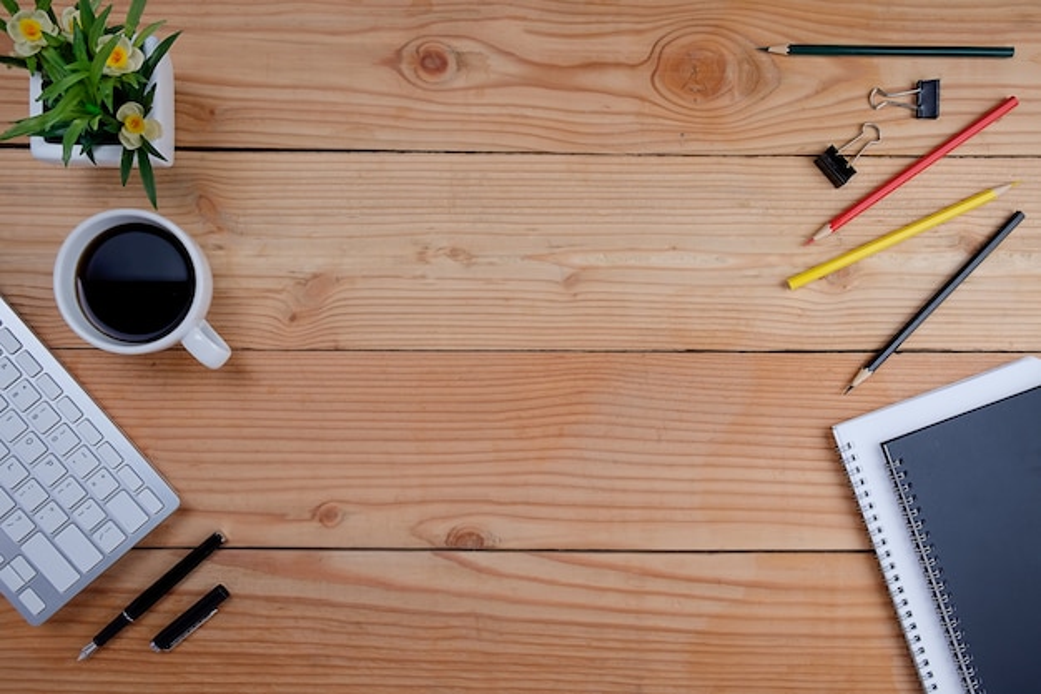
[INFO] the yellow pencil at x=895, y=237 camera range: 0.897 metres
[INFO] camera range to the red pencil at x=915, y=168: 0.899 metres
[INFO] Euclidean distance the white ceramic planter at x=113, y=150 to the black pencil at x=893, y=50: 0.526 metres
[INFO] the red pencil at x=915, y=168 distance from the yellow pencil at x=895, y=237: 0.049 metres
[INFO] the black pencil at x=893, y=50 distance from viewpoint: 0.902 metres
[INFO] the white coffee cup at x=132, y=293 → pixel x=699, y=327 length: 0.379 metres
